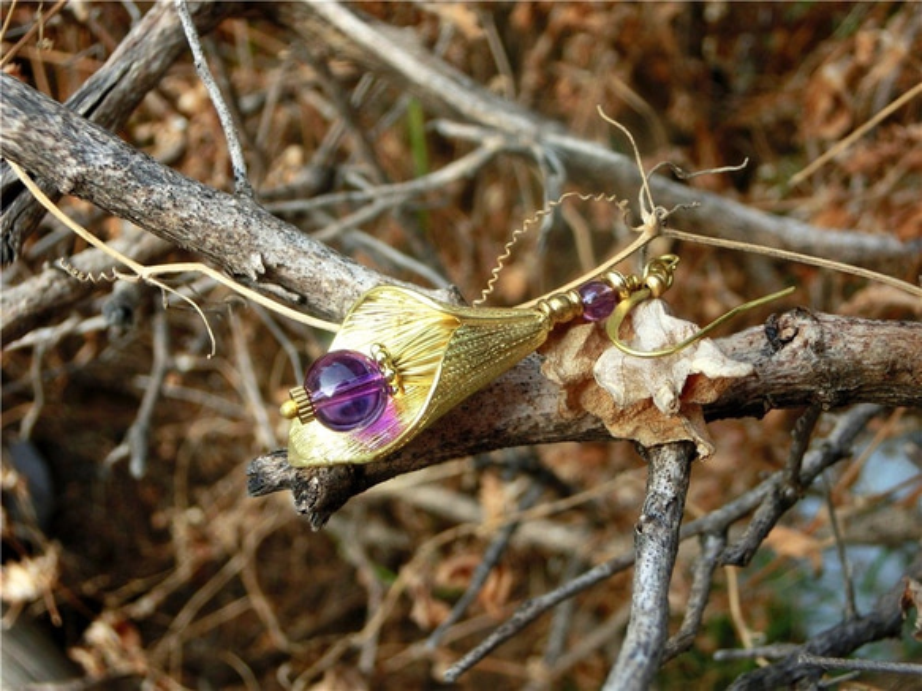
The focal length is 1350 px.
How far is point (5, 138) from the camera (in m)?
0.157
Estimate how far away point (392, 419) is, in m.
0.156
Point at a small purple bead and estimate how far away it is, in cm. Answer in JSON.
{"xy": [347, 391], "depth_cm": 15.4}
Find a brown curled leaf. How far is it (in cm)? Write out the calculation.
Location: (642, 378)
Endpoints: (546, 359), (720, 394)
Size in the image = sqrt((720 - 546)^2 + (394 - 359)^2) = 177 px
True size: about 2.0 cm
Distance from the camera = focal length * true size / size in the image = 1350 * 2.0 / 177 = 15.3 cm
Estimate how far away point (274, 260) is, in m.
0.163
